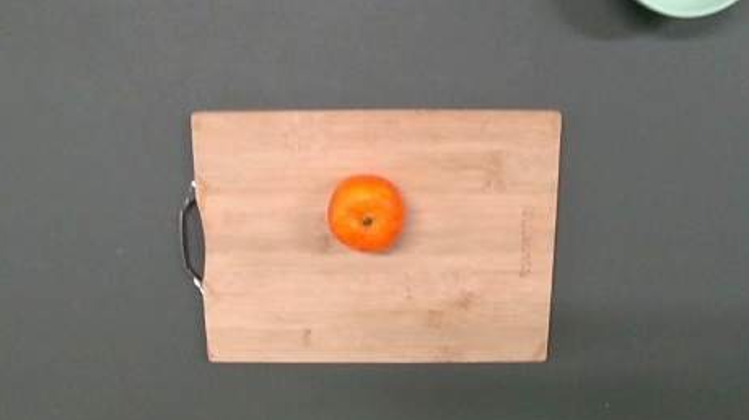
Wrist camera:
<question>Estimate the orange at (x=367, y=207)'s real width, not how big it looks in the image. Roughly is fine.</question>
<answer>6 centimetres</answer>
